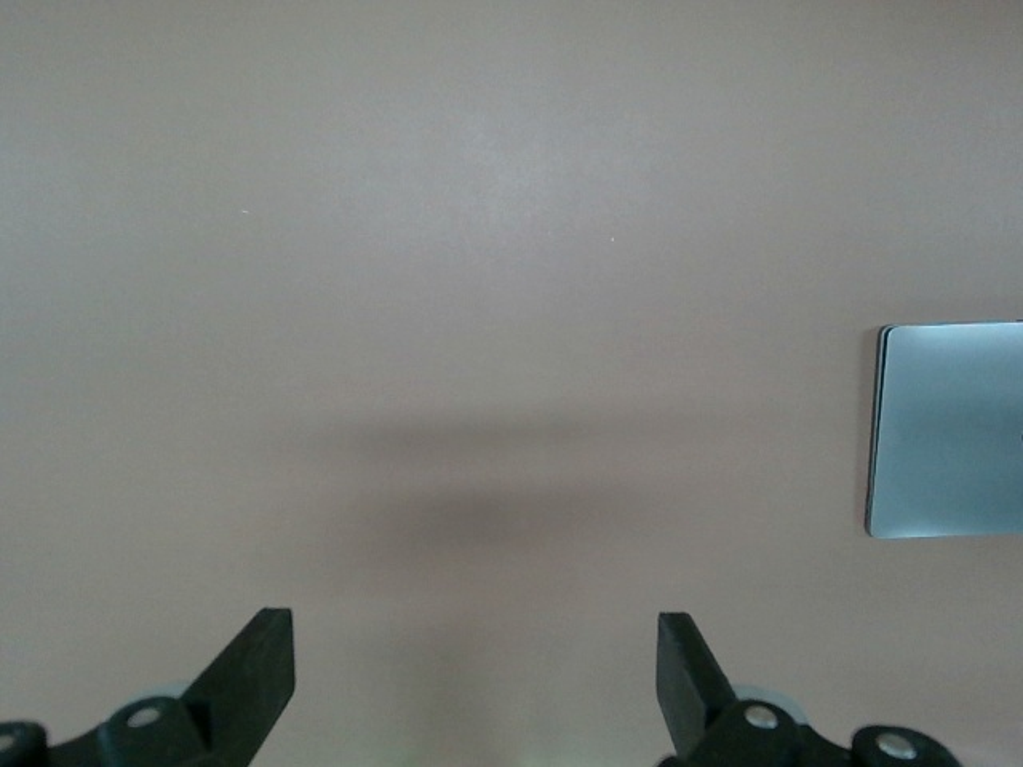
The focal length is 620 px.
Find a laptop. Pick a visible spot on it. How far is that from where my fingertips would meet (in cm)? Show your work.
Where the fingertips would meet: at (477, 624), depth ~ 16.4 cm
Laptop: at (947, 443), depth ~ 59.3 cm
Forward = object depth - fingertip depth = 59.3 - 16.4 = 42.9 cm
Right of the fingertips ~ 42.6 cm
Down from the fingertips ~ -1.1 cm
Distance = sqrt(forward**2 + right**2 + down**2) = sqrt(42.9**2 + 42.6**2 + (-1.1)**2) = 60.5 cm
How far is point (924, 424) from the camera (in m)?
0.590
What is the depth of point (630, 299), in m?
0.572
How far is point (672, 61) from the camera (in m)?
0.536
